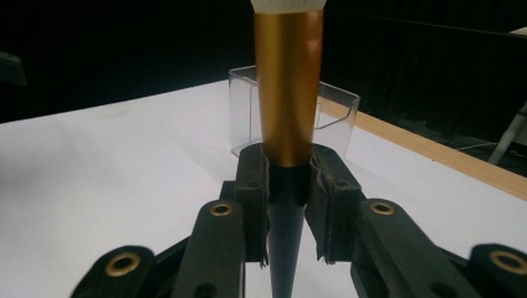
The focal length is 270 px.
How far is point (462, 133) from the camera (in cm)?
182.3
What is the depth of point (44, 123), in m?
0.37
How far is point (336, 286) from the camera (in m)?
0.20
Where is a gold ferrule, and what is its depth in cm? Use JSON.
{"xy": [287, 32], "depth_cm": 6.9}
